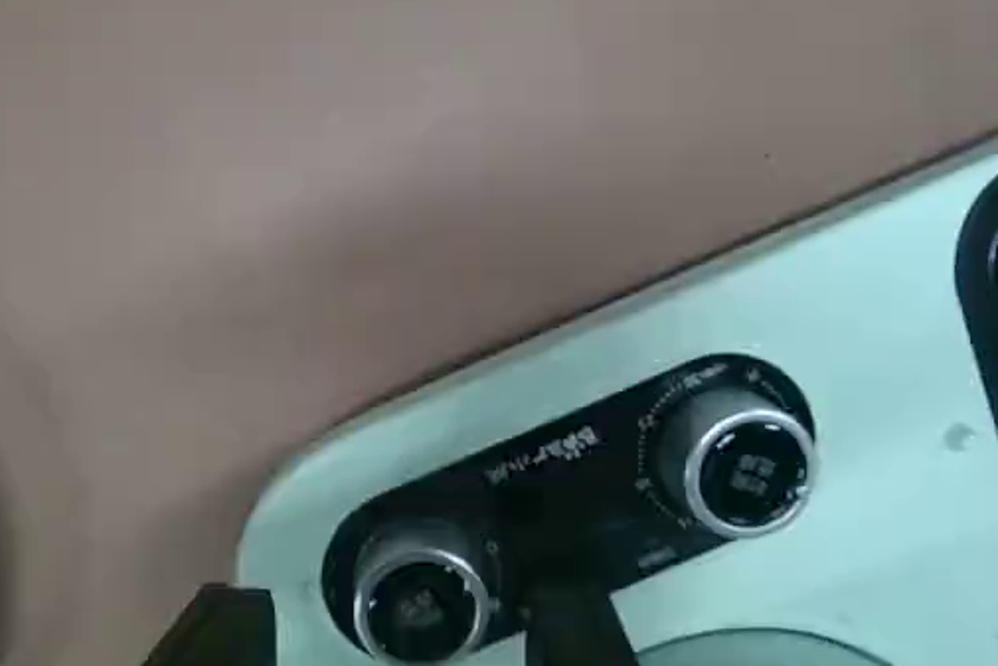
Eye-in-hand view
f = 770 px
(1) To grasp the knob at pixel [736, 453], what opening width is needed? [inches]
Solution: Maybe 1.3 inches.
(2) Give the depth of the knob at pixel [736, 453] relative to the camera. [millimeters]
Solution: The knob at pixel [736, 453] sits about 168 millimeters away.
